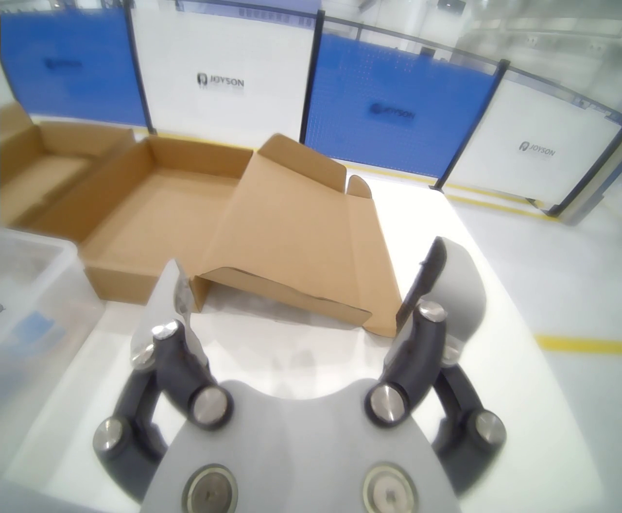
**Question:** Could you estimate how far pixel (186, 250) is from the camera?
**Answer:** Roughly 0.34m.

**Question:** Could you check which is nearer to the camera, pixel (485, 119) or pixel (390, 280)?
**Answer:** Pixel (390, 280).

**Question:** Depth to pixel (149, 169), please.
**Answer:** Roughly 0.46m.

